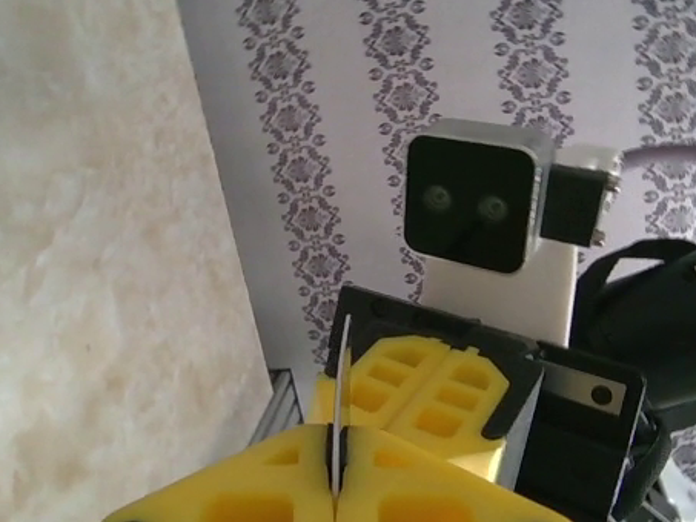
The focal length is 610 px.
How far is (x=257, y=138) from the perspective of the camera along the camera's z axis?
0.688 m

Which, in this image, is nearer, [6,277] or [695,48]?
[6,277]

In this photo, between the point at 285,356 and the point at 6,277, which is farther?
the point at 285,356

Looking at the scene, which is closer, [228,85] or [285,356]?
[228,85]

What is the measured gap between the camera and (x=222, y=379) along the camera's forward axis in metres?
0.586

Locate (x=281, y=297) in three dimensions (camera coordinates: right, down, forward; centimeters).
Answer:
(-8.2, 4.4, 74.7)

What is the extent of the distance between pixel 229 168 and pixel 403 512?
0.662m

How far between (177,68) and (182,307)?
234 millimetres

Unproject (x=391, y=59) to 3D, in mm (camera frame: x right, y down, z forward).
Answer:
(46, -215, 637)

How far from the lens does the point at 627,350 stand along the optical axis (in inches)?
9.58

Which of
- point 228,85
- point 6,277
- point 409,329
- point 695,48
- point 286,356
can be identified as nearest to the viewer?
point 409,329

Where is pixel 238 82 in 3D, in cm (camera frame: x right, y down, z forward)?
(-12.3, -20.2, 67.0)

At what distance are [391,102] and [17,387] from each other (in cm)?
46.4

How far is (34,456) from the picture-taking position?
33.6 cm

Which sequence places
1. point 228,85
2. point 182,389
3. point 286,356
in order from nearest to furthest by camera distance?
point 182,389
point 228,85
point 286,356

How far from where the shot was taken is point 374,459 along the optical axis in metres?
0.081

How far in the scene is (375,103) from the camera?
0.655 meters

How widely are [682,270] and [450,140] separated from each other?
12.6cm

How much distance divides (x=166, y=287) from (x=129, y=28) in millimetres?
220

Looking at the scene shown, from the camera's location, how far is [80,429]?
1.236ft

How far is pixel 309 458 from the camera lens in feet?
0.263

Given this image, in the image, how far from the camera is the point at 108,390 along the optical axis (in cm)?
41.0

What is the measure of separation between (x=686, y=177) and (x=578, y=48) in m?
0.173
